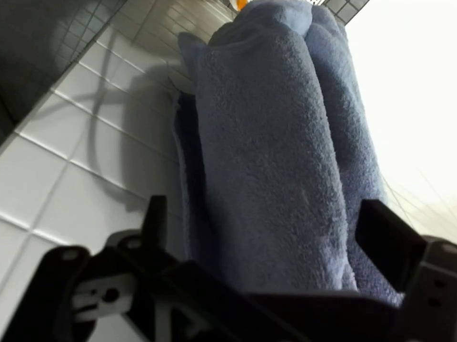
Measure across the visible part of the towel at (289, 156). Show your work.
Physical span ≈ 17.4 cm
Endpoints: (181, 173), (372, 144)
Span in the image = √((372 − 181)² + (173 − 144)²) = 193 px
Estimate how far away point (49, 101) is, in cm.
29.8
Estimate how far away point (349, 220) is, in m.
0.255
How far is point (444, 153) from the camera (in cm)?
145.4
